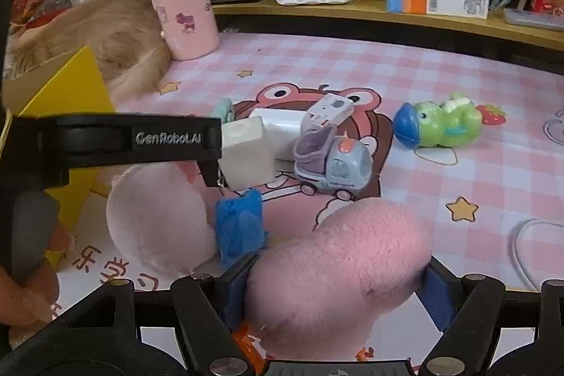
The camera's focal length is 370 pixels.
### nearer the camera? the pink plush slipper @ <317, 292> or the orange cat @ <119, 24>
The pink plush slipper sits closer.

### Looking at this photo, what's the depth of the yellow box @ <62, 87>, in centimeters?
Approximately 27.5 centimeters.

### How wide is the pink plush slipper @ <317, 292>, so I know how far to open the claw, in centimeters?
Looks like 3.7 centimeters.

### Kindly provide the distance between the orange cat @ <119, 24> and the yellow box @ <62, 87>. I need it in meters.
Estimated: 0.258 meters.

